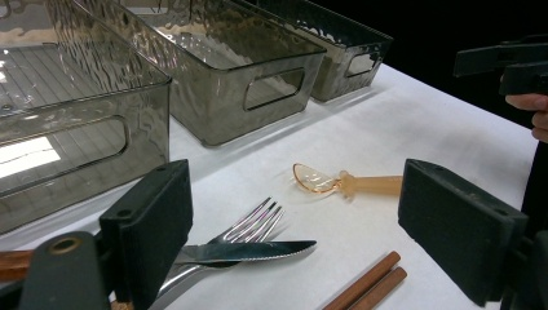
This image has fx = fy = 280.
Camera distance of the fork at (255, 224)?
205 mm

How much more distant from the viewpoint is the point at (323, 14) than the point at (527, 71)?
264 mm

depth of the point at (330, 38)
483 mm

Taking the point at (376, 269) as the reference, how far behind it is the point at (347, 189) in depth?
55 mm

Which of the two, the point at (116, 133) or the point at (371, 151), is further from the camera?
the point at (371, 151)

